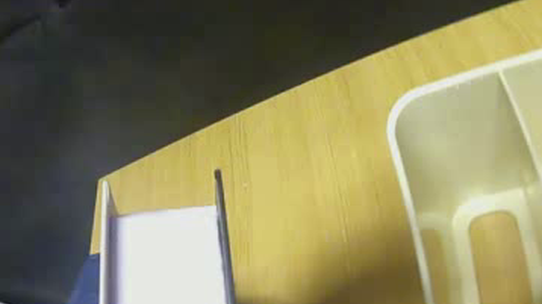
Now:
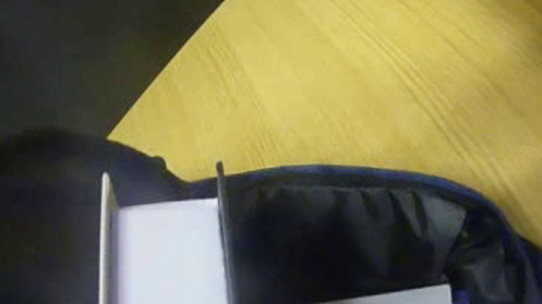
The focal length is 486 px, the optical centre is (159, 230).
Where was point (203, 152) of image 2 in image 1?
hidden
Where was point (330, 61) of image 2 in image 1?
[305, 212]
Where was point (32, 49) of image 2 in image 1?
[93, 104]
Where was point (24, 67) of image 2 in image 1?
[82, 112]
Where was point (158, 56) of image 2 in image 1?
[188, 123]
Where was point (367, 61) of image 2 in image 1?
[327, 227]
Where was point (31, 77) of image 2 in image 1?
[83, 119]
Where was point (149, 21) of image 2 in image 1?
[192, 105]
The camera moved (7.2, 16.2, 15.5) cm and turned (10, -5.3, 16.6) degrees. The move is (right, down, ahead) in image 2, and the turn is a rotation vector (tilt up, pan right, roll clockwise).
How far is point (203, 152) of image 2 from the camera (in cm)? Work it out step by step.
Same point in image 1: hidden, so can't triangulate
Depth by eye: about 44.9 cm
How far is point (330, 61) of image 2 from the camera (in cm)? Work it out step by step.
Same point in image 1: (305, 212)
Lens distortion: too large to triangulate
Depth by eye: about 34.0 cm
